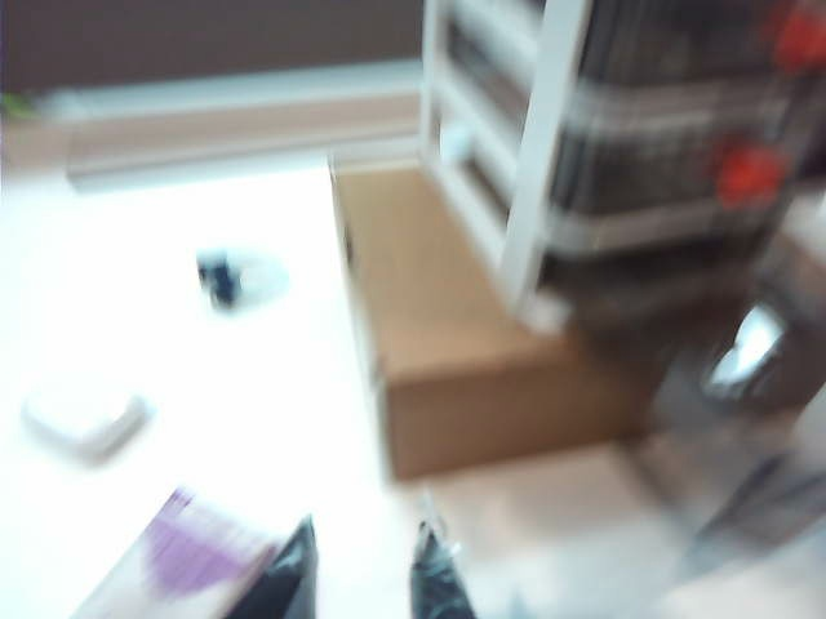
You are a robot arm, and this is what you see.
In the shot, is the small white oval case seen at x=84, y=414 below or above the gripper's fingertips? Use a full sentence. The small white oval case seen at x=84, y=414 appears above the gripper's fingertips in the shot.
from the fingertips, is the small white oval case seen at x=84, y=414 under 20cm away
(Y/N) N
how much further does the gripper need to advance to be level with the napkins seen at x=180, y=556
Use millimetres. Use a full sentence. Projected onto the approach axis, the distance from the fingertips to the napkins seen at x=180, y=556 comes to 91mm.
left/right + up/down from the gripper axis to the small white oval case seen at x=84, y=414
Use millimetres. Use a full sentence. The alignment correction needed for the small white oval case seen at x=84, y=414 in the end effector's frame is 163mm left and 110mm down.
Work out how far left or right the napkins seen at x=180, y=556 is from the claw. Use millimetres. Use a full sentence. Lining my fingers up with the napkins seen at x=180, y=556 takes a sideways move of 88mm left.
